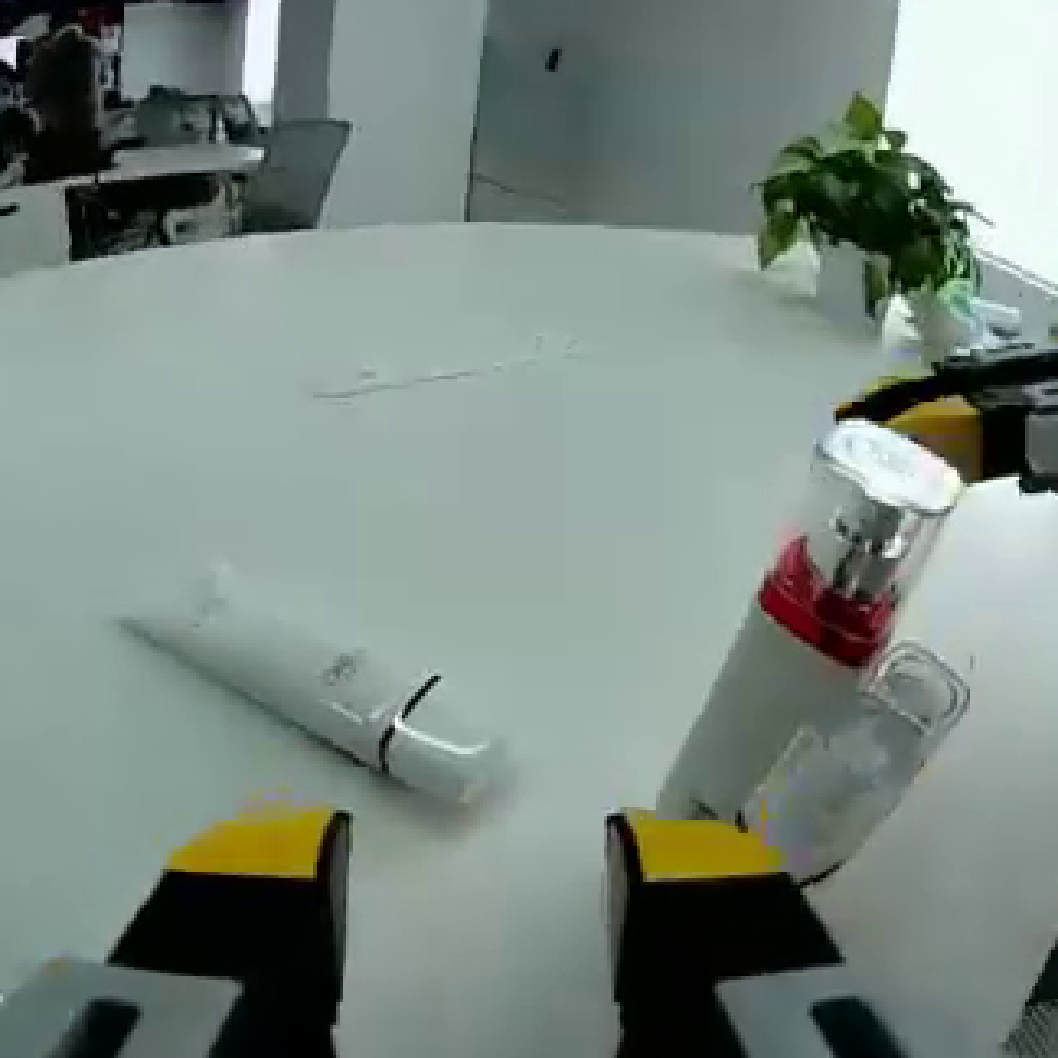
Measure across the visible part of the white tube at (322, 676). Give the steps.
Physical size ≈ 3.7 cm
Edge pixels: (298, 725), (339, 643)
Size in the image = √((339 − 298)² + (725 − 643)²) = 92 px
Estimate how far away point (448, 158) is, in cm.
288.9
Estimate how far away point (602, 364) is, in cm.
63.9
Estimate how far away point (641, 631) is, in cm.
33.3
